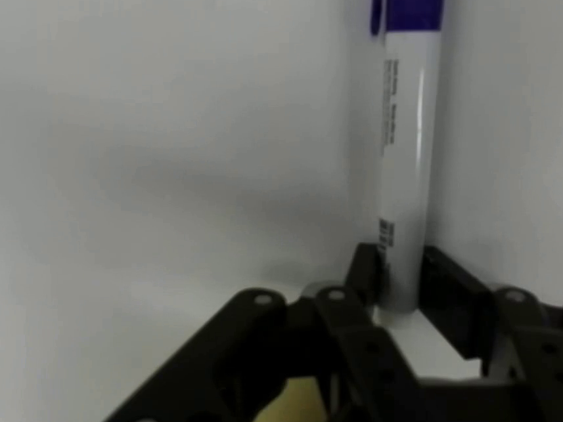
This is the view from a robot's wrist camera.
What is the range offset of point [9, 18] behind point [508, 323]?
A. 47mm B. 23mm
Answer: A
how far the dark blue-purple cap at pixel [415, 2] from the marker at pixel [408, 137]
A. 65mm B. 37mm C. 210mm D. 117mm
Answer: B
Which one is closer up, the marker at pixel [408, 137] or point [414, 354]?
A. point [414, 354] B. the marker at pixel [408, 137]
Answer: A
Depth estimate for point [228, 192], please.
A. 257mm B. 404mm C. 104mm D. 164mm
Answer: D
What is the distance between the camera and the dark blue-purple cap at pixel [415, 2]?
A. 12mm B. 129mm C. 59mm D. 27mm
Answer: B
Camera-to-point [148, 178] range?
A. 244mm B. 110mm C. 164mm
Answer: C
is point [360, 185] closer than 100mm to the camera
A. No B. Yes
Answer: A
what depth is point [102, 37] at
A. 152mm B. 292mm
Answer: A
